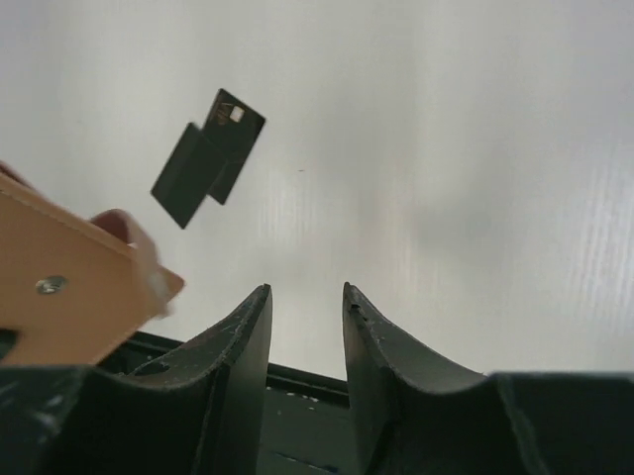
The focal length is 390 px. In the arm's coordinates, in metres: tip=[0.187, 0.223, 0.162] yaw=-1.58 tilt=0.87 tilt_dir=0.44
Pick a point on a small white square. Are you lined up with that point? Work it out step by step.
Small white square: pixel (236, 114)
Going straight down, the gripper lands at: (402, 249)
Gap right in the image ≈ -0.139 m
Gap up in the image ≈ 0.105 m
Image right, in the arm's axes = (cos(yaw), sin(yaw)) = (cos(-1.58), sin(-1.58)) = (-0.009, -1.000)
Image up, in the arm's axes = (-sin(yaw), cos(yaw)) = (1.000, -0.009)
Move = gap right * image right + gap up * image up = -0.139 * (-0.009, -1.000) + 0.105 * (1.000, -0.009) = (0.106, 0.138) m
Target = tip + move = (0.187, 0.223) + (0.106, 0.138) = (0.293, 0.361) m
Length of the move = sqrt(0.106^2 + 0.138^2) = 0.174 m
Lined up (within 0.02 m)? 0.174 >= 0.02, so no
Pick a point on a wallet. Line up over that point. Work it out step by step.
Wallet: pixel (82, 282)
Going straight down, the gripper lands at: (402, 249)
Gap right in the image ≈ -0.071 m
Gap up in the image ≈ 0.005 m (measured parallel to the ground, though from here the point appears below the landing spot)
Image right, in the arm's axes = (cos(yaw), sin(yaw)) = (cos(-1.58), sin(-1.58)) = (-0.009, -1.000)
Image up, in the arm's axes = (-sin(yaw), cos(yaw)) = (1.000, -0.009)
Move = gap right * image right + gap up * image up = -0.071 * (-0.009, -1.000) + 0.005 * (1.000, -0.009) = (0.006, 0.071) m
Target = tip + move = (0.187, 0.223) + (0.006, 0.071) = (0.193, 0.294) m
Length of the move = sqrt(0.006^2 + 0.071^2) = 0.071 m
Lined up already (within 0.02 m)? 0.071 >= 0.02, so no
